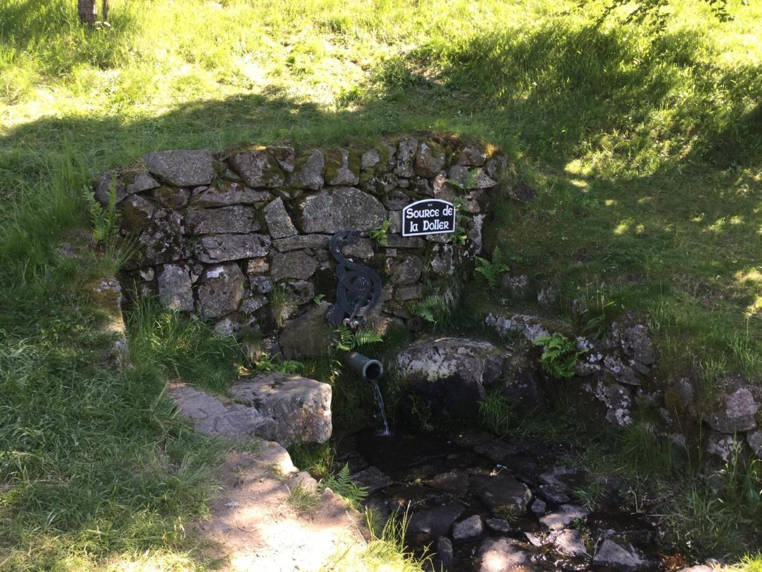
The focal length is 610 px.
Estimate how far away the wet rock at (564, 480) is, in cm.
488.5
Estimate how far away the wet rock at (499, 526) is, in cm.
440.6
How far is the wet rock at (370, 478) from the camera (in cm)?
502.7
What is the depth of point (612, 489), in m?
4.684
